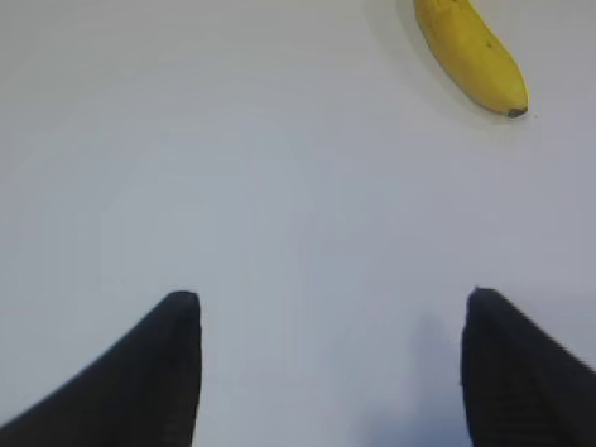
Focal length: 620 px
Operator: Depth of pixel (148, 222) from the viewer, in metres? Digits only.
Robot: 0.394
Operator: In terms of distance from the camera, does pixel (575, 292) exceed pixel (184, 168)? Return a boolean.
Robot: false
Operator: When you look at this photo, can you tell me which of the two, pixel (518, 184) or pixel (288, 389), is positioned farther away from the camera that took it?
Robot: pixel (518, 184)
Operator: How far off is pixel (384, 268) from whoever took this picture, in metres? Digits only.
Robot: 0.370
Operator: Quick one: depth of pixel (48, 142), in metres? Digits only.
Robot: 0.432
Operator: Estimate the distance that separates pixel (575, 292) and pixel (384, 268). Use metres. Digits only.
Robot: 0.109
